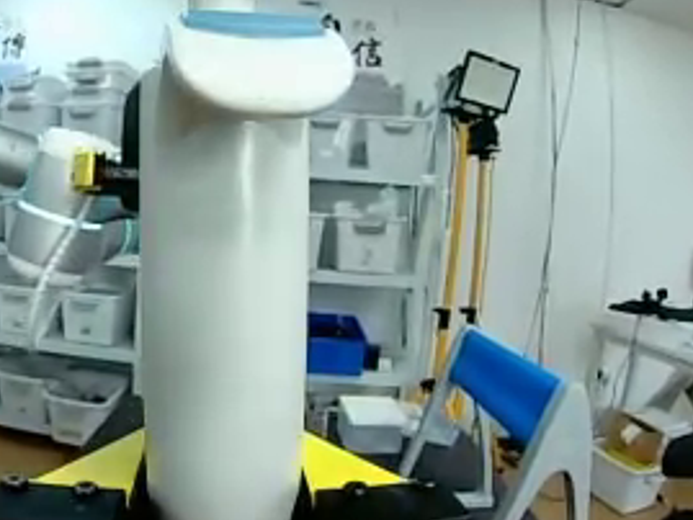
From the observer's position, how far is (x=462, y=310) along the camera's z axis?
7.822 ft

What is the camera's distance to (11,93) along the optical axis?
6.643ft

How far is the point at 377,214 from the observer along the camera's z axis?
2114 millimetres

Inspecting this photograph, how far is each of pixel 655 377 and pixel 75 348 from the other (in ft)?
10.771

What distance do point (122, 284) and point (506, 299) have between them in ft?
6.617

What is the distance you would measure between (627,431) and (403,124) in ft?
5.593

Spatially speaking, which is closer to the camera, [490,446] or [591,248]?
[490,446]

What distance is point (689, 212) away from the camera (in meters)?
3.023

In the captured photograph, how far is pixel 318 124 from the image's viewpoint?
221.3cm

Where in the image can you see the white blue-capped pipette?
[227, 384]

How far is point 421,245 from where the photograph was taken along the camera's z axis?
261.8 centimetres

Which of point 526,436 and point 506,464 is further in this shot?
point 506,464

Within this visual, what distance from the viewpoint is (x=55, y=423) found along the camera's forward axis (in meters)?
2.018

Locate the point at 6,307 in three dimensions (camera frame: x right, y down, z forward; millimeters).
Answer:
(-1508, 231, 2089)

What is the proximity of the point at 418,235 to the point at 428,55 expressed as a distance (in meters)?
0.981

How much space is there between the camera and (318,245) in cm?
219.7

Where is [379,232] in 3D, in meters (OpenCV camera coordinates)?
(0.135, -0.107, 2.174)

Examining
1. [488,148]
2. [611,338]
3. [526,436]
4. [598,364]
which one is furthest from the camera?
[598,364]
